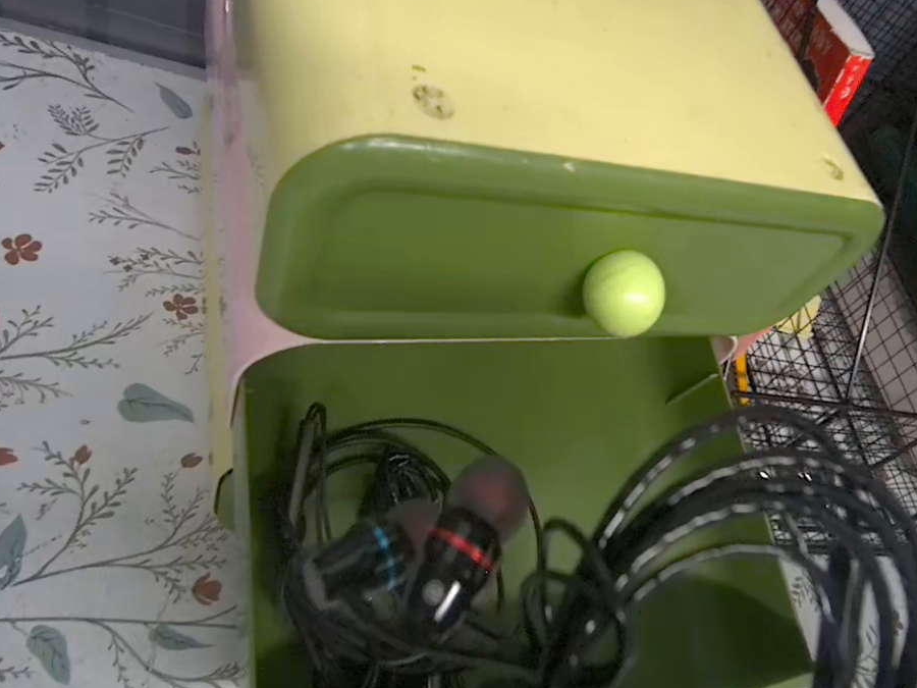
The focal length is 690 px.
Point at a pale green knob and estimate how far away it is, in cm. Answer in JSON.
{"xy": [627, 280], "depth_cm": 19.6}
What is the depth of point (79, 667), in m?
0.255
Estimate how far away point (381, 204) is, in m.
0.158
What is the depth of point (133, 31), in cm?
44.2
